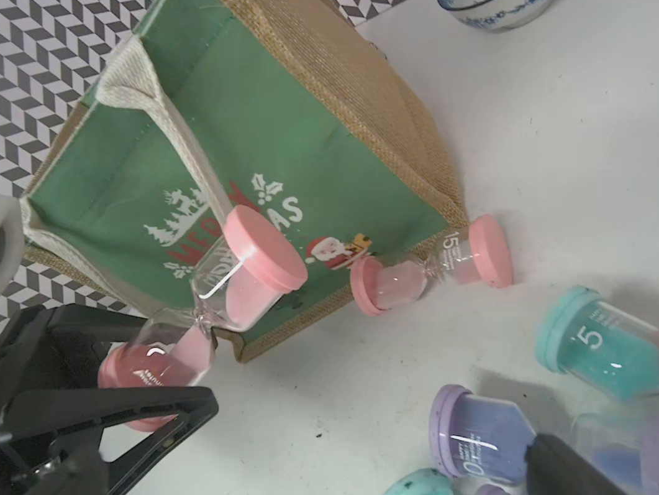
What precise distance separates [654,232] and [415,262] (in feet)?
0.453

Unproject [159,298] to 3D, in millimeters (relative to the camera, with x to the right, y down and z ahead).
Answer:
(-130, 37, 306)

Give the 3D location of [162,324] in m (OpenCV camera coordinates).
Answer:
(-0.088, 0.038, 0.212)

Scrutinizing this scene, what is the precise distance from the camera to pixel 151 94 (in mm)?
200

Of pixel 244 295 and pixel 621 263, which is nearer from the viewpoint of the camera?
pixel 244 295

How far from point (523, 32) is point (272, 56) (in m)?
0.279

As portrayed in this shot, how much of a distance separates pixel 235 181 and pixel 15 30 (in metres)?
0.605

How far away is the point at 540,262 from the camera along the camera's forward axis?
0.900 feet

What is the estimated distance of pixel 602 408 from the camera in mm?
220

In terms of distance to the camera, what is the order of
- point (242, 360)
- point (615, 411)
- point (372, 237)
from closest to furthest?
point (615, 411) < point (372, 237) < point (242, 360)

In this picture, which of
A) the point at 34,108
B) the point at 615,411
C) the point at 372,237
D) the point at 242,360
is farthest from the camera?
the point at 34,108

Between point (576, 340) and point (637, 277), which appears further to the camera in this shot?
point (637, 277)

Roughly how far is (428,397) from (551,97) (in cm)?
22.9

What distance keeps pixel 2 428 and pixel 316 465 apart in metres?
0.211

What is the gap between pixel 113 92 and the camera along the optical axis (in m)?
0.193

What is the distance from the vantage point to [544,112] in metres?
0.328

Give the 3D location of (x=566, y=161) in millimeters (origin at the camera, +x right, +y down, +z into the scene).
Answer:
(158, -55, 297)

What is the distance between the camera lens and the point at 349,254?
13.23 inches

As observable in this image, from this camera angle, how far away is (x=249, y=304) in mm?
180

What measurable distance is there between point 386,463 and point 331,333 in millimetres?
106

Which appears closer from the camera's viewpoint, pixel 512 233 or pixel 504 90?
pixel 512 233

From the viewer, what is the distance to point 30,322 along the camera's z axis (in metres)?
0.203

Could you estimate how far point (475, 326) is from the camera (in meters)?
0.279
